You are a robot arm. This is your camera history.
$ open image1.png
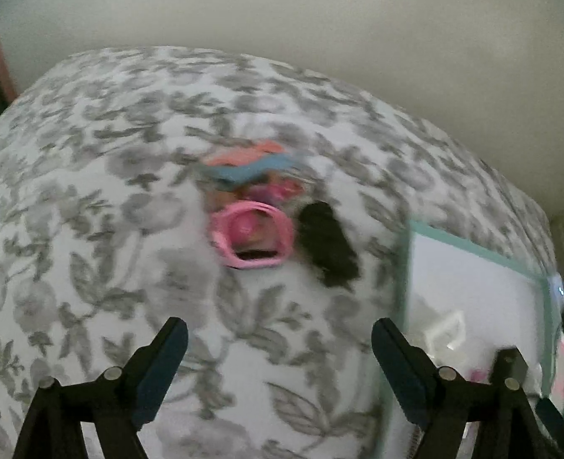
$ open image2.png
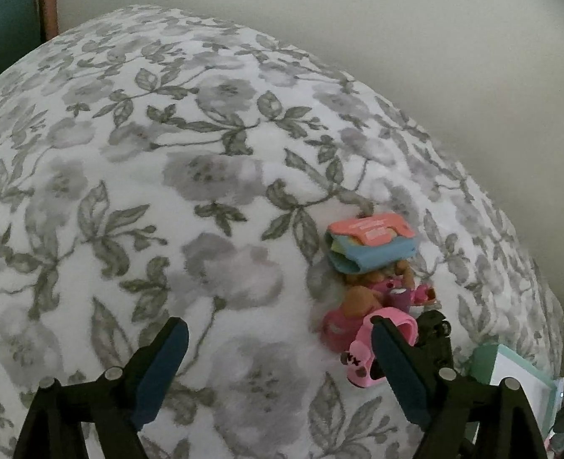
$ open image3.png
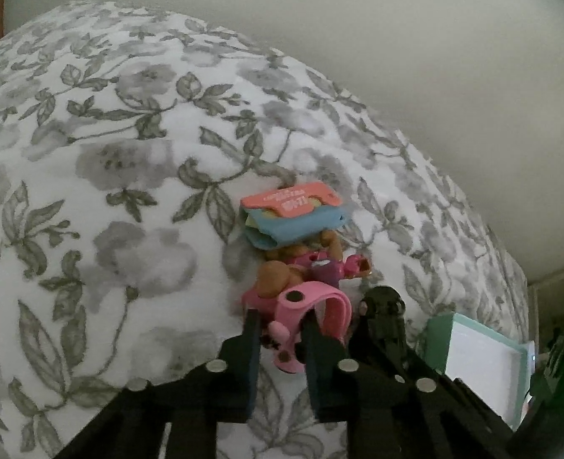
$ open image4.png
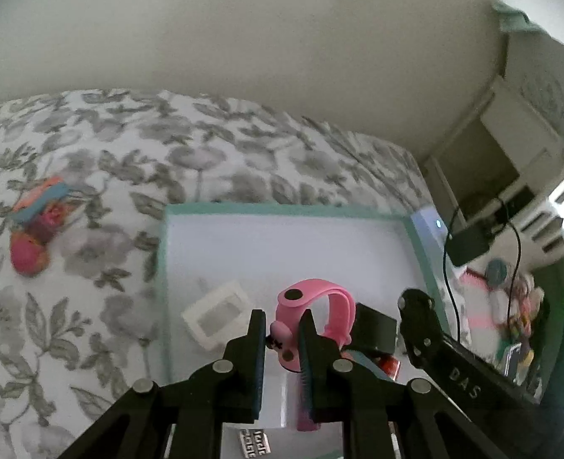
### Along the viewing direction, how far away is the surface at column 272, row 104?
0.444 m or so.

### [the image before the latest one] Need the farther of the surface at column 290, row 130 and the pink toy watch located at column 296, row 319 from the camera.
That's the surface at column 290, row 130.

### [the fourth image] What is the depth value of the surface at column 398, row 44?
Close to 0.341 m.

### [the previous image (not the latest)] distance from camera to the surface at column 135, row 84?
Approximately 0.196 m.

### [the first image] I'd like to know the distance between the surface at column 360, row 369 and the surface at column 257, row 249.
Somewhere around 0.132 m.

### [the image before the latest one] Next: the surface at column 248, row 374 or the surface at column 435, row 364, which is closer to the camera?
It looks like the surface at column 248, row 374 is nearer.

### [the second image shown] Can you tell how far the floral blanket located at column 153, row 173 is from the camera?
It's 0.175 m away.

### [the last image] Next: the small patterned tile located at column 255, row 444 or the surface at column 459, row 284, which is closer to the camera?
Closer: the small patterned tile located at column 255, row 444

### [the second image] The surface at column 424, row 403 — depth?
0.057 m, roughly.

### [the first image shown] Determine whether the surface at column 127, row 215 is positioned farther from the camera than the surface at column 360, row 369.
Yes

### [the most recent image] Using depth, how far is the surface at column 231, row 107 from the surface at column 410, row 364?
approx 0.434 m

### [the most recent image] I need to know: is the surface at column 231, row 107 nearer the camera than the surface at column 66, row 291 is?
No

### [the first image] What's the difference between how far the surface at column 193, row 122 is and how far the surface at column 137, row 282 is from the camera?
0.093 m, approximately.

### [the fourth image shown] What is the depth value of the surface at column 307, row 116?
I'd estimate 0.425 m.

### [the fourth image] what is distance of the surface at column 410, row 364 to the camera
Close to 0.233 m.

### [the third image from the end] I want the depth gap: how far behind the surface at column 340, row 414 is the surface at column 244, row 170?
The surface at column 244, row 170 is 0.058 m farther back.

